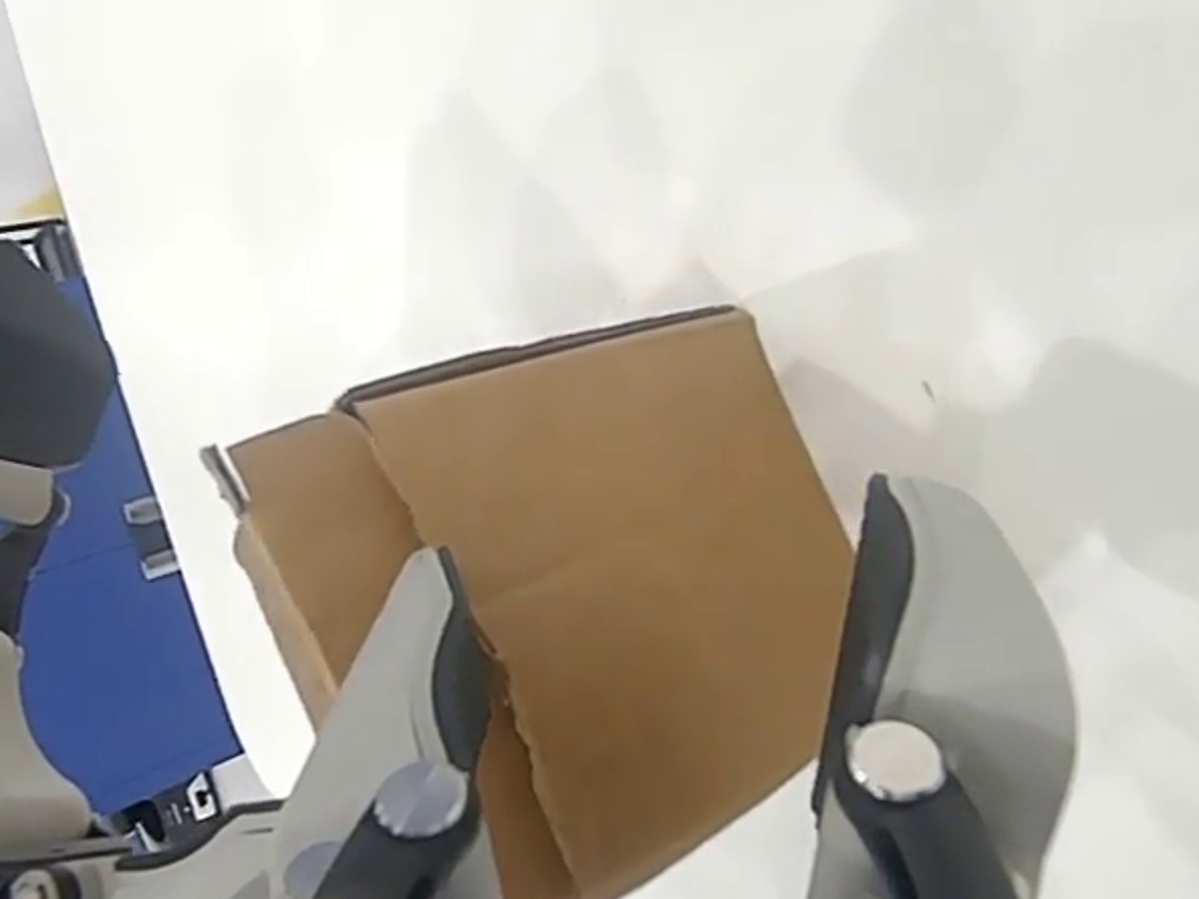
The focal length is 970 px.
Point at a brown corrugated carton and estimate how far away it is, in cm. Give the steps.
Pixel: (623, 490)
Opposite edges: (459, 359), (679, 857)
Size in pixels = sqrt((679 - 459)**2 + (857 - 359)**2) = 544 px
True size ~ 8.1 cm
Distance from the camera = focal length * true size / size in pixels = 970 * 8.1 / 544 = 14.4 cm
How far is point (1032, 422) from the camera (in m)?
0.149
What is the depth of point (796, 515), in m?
0.162
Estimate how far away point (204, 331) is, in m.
0.416
